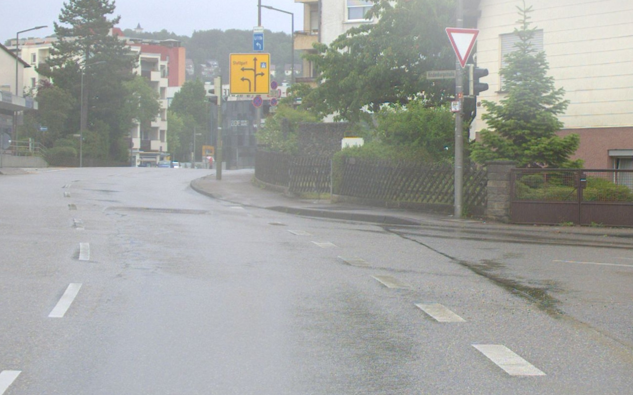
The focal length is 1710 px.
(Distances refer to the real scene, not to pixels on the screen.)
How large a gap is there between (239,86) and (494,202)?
31726mm

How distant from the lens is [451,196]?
3270cm

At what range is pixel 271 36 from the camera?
6252 cm

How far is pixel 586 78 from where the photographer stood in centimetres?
3552

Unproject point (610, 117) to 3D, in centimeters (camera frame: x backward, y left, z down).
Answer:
(-3481, -603, -162)

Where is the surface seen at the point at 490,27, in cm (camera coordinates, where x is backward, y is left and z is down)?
(-3909, -400, -390)

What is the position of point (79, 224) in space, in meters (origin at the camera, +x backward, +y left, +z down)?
(-26.30, 3.63, 0.41)

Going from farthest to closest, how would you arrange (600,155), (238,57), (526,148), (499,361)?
(238,57)
(600,155)
(526,148)
(499,361)

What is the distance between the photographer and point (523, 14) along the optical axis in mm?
37726

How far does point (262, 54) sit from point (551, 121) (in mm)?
31549

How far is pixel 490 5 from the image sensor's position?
38.7 meters

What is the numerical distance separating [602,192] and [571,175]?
2.44ft

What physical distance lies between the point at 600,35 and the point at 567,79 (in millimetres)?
1443

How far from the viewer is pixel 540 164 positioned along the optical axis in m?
32.1

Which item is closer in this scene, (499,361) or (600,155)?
(499,361)

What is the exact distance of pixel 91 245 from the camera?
22.0 metres

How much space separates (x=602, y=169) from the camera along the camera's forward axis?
2979 cm

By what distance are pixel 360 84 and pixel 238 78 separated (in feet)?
69.6

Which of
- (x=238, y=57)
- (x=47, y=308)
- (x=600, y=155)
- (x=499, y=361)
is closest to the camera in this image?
(x=499, y=361)

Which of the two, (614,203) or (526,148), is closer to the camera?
(614,203)

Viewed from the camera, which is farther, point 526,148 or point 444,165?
point 444,165

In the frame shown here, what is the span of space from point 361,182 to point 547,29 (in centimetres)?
555

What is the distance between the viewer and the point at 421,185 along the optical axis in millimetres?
33352
